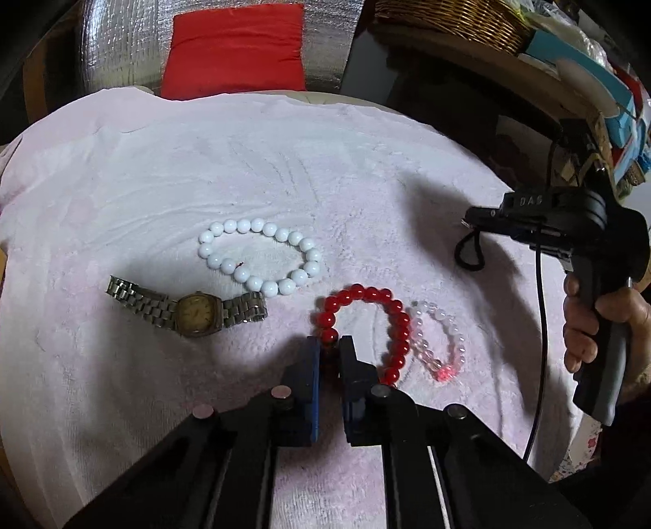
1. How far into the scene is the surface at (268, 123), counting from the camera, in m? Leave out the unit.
0.277
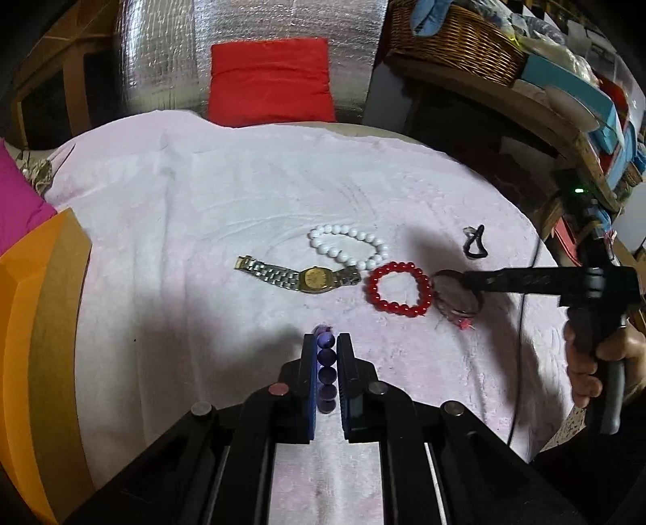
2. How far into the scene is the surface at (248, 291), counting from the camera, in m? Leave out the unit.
0.203
